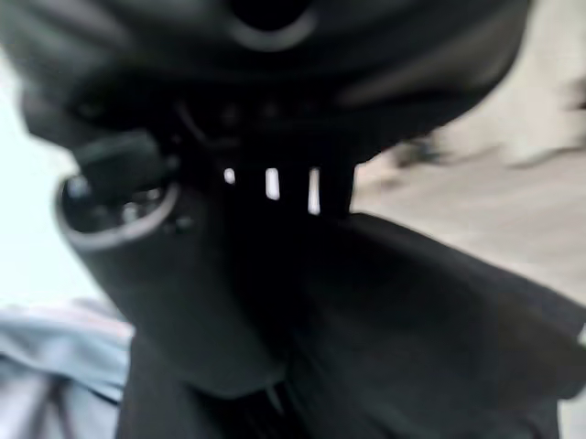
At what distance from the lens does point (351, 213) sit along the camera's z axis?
108 mm

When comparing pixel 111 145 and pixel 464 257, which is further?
pixel 464 257

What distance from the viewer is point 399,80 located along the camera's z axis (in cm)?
5.6

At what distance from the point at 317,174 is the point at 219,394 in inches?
3.19

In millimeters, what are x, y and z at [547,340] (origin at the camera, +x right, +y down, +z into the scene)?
(72, 32, 77)

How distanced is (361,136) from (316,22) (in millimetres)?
27

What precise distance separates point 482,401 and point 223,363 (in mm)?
70

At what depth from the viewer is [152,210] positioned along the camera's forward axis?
0.200ft

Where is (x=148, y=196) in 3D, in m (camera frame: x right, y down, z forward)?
(-0.032, -0.007, 0.062)

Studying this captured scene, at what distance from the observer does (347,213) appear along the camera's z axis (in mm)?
111

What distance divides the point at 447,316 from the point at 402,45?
6.8cm

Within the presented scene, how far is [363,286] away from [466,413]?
0.04 metres

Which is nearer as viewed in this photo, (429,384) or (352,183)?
(429,384)

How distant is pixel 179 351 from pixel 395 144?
0.08 metres

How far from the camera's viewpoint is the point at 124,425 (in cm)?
8.8

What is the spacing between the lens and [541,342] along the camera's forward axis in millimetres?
77

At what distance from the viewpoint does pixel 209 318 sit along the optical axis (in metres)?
0.07

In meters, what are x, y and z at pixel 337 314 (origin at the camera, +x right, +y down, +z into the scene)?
(0.013, 0.024, 0.077)

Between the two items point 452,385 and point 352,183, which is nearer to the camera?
point 452,385

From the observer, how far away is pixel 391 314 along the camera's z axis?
7.7 centimetres

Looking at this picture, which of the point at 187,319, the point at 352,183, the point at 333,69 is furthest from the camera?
the point at 352,183

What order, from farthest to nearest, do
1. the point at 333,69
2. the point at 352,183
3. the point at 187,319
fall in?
the point at 352,183
the point at 187,319
the point at 333,69

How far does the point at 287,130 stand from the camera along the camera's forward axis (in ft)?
0.21
